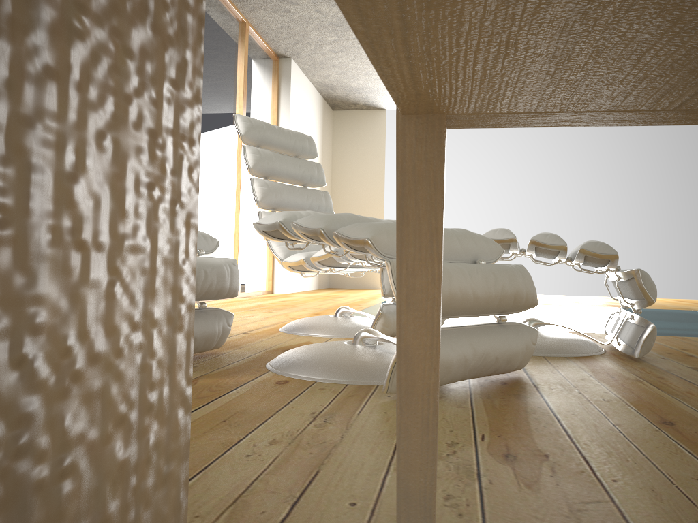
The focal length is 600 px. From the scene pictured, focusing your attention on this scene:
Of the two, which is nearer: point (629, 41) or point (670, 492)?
point (629, 41)

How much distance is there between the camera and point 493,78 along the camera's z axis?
340mm

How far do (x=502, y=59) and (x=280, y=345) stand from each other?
190 centimetres

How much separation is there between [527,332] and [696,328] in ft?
7.15

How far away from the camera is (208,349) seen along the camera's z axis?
1795mm

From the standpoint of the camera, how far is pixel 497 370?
4.91 ft

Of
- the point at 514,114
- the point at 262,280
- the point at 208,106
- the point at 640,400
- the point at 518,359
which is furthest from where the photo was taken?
the point at 262,280

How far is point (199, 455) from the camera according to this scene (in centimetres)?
88

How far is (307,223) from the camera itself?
1507 millimetres

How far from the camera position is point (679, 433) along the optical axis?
42.3 inches

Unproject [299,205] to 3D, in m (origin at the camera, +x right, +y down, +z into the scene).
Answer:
(-0.23, -0.18, 2.85)

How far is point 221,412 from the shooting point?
1145 mm

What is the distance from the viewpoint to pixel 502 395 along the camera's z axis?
4.46 feet

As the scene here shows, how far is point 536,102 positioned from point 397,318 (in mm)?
174

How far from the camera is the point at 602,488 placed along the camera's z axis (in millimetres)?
788

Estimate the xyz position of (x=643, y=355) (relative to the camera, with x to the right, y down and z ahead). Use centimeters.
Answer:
(95, 36, 194)

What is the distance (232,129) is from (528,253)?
3519mm

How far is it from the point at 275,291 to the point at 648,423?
5.23m

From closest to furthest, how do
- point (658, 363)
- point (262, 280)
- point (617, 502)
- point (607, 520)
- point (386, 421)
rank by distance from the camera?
1. point (607, 520)
2. point (617, 502)
3. point (386, 421)
4. point (658, 363)
5. point (262, 280)

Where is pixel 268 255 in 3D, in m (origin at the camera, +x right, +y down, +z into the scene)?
(-0.82, 0.12, 6.10)

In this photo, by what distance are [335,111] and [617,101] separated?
815 centimetres

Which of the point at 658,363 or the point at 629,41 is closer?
the point at 629,41
